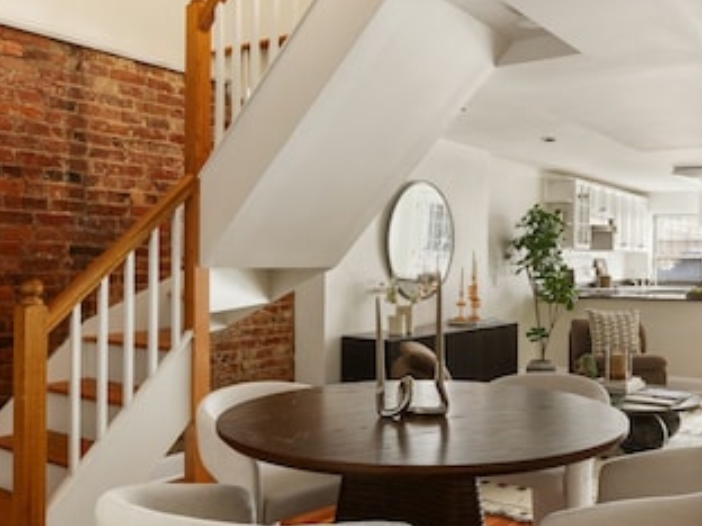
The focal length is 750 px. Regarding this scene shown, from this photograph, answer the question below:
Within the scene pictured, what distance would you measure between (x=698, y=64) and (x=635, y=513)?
2648 mm

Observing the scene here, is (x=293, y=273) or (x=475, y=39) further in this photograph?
(x=293, y=273)

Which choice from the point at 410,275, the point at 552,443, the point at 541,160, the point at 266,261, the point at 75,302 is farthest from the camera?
the point at 541,160

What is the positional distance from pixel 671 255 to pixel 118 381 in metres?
8.73

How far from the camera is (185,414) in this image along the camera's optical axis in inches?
146

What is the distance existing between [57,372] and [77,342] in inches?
34.7

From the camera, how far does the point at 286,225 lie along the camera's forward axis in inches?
149

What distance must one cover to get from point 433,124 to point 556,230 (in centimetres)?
431

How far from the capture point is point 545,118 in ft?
16.6

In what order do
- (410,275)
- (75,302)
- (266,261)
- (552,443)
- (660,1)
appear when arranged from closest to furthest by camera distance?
(552,443)
(660,1)
(75,302)
(266,261)
(410,275)

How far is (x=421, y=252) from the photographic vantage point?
20.3ft

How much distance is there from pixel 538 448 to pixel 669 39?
2.14 meters

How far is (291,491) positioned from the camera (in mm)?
2558

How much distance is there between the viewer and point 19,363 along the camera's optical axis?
310cm

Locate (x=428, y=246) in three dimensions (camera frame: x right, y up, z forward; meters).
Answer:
(0.66, 0.14, 6.26)

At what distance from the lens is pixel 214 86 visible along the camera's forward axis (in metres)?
4.00

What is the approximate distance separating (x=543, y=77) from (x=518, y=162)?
380 centimetres

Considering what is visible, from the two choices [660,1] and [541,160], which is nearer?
[660,1]

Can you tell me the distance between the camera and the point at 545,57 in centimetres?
354

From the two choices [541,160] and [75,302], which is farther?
[541,160]

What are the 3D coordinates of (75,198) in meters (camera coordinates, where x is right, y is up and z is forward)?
(-1.41, 0.34, 4.23)

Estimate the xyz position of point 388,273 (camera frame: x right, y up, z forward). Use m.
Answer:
(0.31, -0.08, 5.88)

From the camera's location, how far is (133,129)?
4.47 metres
